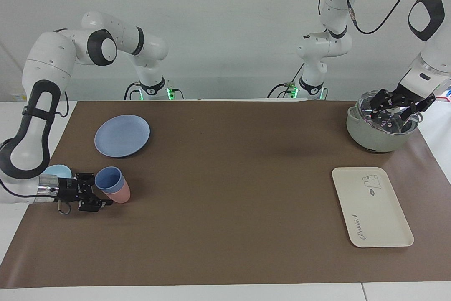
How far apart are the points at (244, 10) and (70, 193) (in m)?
1.32
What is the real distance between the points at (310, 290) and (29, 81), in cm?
98.3
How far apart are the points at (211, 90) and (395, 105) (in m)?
1.48
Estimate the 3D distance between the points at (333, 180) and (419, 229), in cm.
32.4
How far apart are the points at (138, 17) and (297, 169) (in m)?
1.28
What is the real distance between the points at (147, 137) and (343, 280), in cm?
89.6
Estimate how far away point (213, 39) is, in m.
1.64
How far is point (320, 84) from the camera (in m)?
1.29
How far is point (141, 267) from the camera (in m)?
0.81
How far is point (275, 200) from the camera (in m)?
0.95
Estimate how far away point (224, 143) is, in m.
1.10
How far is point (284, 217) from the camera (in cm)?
91.3
